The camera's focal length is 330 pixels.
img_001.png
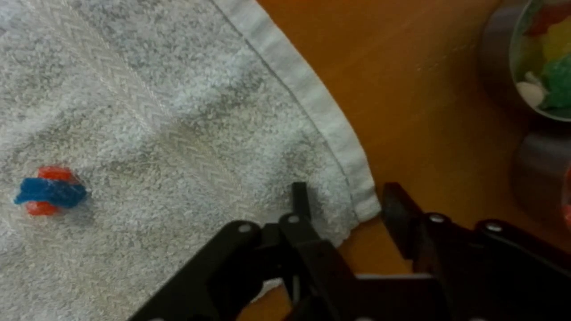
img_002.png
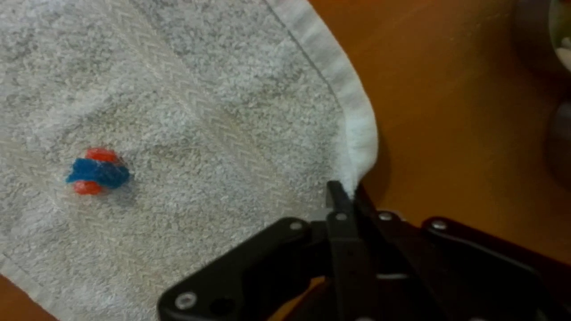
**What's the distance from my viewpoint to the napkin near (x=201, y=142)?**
167 mm

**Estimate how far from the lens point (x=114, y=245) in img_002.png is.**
183 mm

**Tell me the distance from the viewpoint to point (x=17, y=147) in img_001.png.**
164 mm

